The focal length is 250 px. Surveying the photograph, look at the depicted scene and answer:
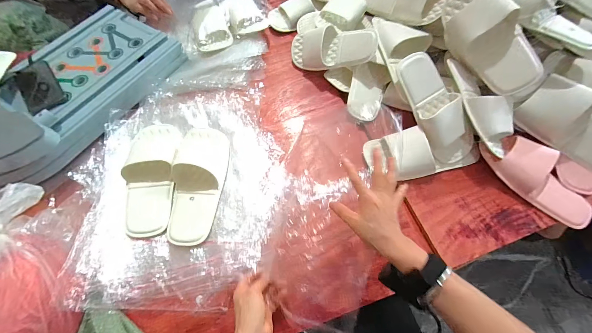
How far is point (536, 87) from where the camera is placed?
1.609ft

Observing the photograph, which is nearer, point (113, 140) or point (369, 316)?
point (369, 316)

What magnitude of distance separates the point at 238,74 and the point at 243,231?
0.394 meters

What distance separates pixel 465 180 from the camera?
52.5 cm

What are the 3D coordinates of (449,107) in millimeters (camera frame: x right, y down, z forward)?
(293, -112, 481)

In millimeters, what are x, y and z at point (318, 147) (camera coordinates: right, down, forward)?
(50, -42, 566)

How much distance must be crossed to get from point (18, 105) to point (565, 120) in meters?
1.127

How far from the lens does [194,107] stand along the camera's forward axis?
600 mm

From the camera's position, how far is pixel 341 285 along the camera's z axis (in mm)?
452

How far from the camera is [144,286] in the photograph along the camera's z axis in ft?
1.480

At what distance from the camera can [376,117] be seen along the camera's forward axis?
57.8 centimetres

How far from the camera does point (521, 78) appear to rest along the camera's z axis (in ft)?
1.476

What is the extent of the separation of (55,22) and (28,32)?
210 mm

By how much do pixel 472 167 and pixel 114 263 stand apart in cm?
72.4

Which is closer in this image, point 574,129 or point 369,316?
point 369,316

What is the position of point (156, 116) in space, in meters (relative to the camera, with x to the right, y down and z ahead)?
(-0.325, -0.117, 0.586)

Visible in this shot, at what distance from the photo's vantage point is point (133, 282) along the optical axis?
449mm

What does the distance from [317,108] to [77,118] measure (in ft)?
1.738

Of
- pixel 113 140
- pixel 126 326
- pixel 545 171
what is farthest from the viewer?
pixel 113 140

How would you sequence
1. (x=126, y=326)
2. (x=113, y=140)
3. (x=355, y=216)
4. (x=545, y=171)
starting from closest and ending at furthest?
(x=355, y=216)
(x=126, y=326)
(x=545, y=171)
(x=113, y=140)

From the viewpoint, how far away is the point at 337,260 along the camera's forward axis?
469mm

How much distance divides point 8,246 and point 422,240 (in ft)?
2.218

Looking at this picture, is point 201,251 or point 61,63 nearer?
point 201,251
